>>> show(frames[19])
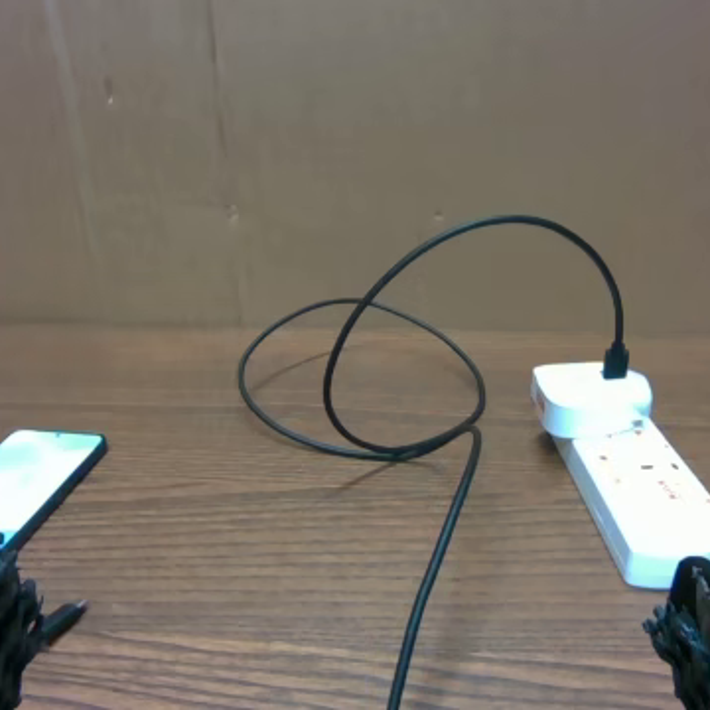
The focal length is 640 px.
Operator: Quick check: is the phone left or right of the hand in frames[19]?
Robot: left
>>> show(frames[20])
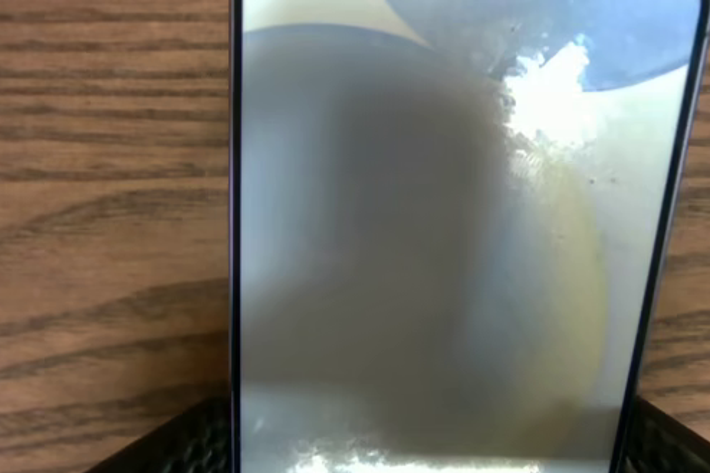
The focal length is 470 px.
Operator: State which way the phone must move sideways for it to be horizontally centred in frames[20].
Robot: left
